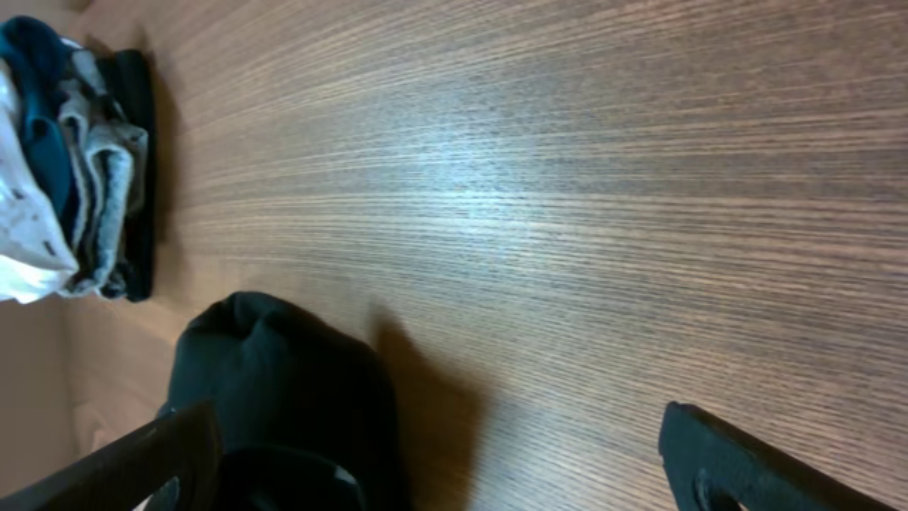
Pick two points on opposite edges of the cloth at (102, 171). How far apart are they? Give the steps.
Actual size ≈ 19.5 cm
Endpoints: (102, 77), (104, 284)
Size in the image = √((104 - 102)² + (284 - 77)²) = 207 px
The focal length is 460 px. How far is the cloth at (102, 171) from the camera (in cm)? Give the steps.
Distance = focal length × actual size / size in the image = 460 × 19.5 / 207 = 43.3 cm
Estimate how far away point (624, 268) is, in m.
0.17
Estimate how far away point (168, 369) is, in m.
0.48
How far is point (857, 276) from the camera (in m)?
0.13
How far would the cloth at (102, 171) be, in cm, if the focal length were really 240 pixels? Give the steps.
Distance = focal length × actual size / size in the image = 240 × 19.5 / 207 = 22.6 cm
